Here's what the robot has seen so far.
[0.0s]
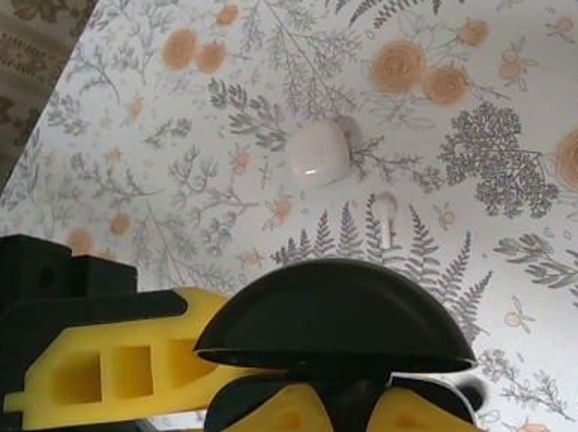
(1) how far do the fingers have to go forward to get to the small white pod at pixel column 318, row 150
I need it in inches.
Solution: 12.3
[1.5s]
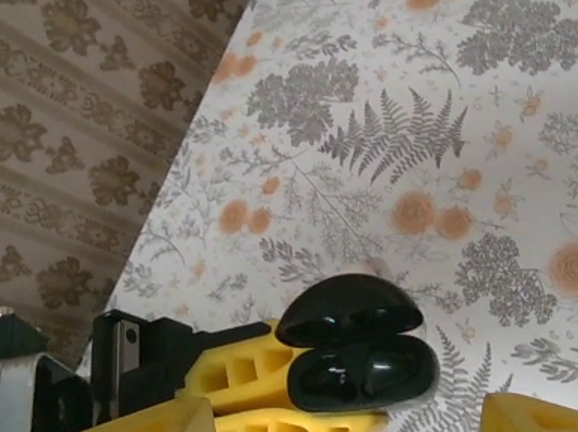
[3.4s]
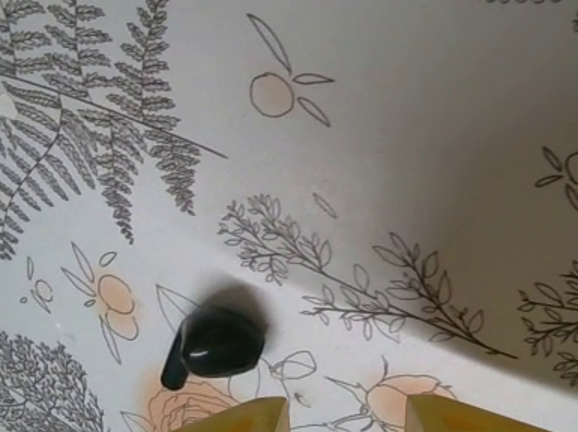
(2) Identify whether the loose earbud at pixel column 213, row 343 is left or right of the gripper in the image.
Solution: left
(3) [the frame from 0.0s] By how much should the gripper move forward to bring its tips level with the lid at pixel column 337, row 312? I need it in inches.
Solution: 0.2
